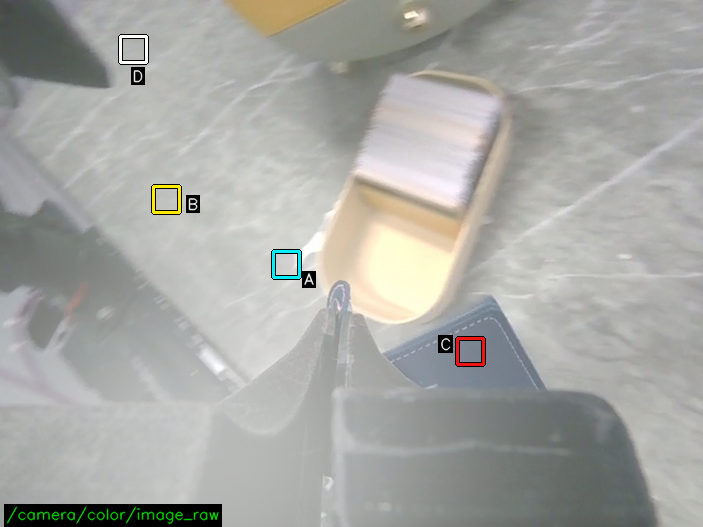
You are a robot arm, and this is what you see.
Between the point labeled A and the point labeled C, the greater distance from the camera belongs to the point labeled A.
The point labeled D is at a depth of 57.2cm.
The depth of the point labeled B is 50.2cm.
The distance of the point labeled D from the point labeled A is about 35.7cm.
